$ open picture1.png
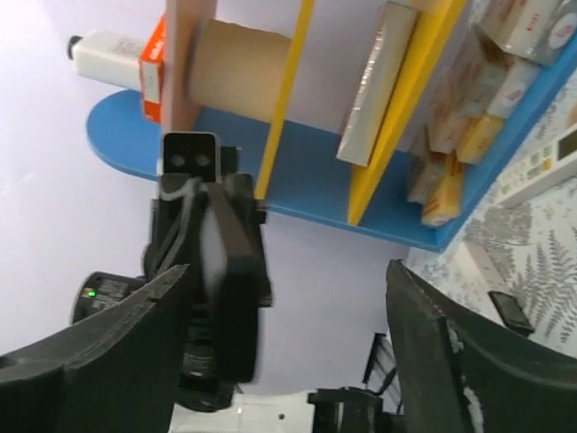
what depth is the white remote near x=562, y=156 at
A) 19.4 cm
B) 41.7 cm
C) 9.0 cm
B
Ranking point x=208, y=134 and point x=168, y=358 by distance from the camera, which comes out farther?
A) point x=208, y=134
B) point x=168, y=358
A
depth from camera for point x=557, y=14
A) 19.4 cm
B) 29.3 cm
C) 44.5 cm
C
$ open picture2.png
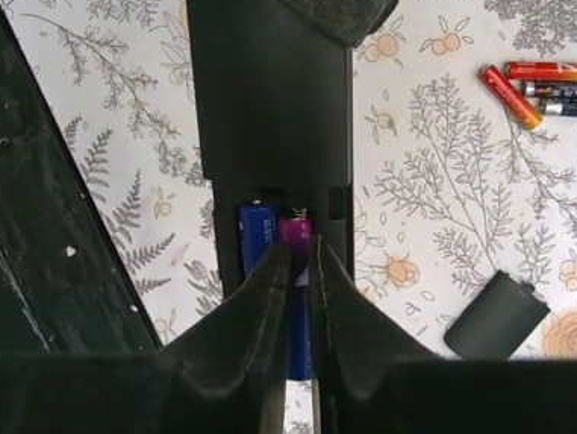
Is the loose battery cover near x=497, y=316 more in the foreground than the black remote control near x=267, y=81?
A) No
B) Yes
A
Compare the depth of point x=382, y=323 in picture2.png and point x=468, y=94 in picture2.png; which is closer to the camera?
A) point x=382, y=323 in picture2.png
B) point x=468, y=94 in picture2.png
A
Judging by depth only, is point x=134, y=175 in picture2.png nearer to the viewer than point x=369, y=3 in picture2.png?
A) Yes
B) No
B
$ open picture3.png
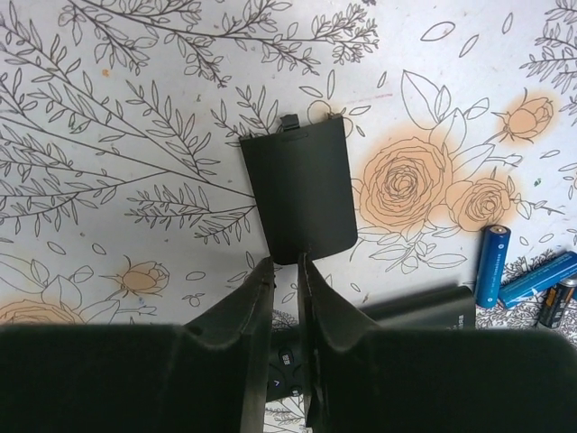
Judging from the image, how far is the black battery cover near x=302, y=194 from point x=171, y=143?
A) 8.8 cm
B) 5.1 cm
B
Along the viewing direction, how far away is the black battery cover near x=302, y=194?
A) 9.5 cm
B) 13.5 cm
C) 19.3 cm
B
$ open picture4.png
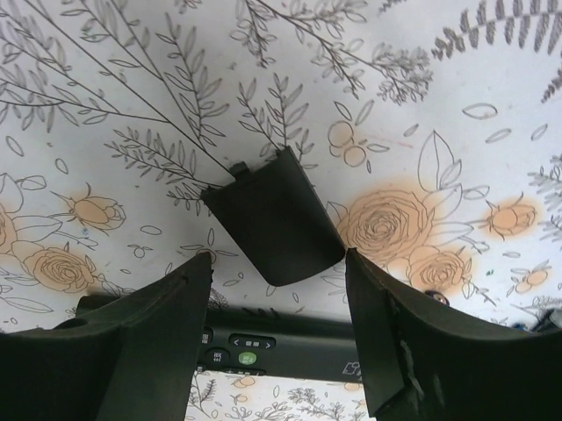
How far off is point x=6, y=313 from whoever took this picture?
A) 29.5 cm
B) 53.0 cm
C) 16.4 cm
C
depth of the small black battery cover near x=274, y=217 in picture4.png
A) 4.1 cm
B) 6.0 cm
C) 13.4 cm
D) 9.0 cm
C
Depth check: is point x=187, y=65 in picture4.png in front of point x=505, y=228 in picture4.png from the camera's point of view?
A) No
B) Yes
B
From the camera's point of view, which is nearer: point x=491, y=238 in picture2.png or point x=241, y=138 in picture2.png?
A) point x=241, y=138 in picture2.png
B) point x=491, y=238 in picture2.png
A
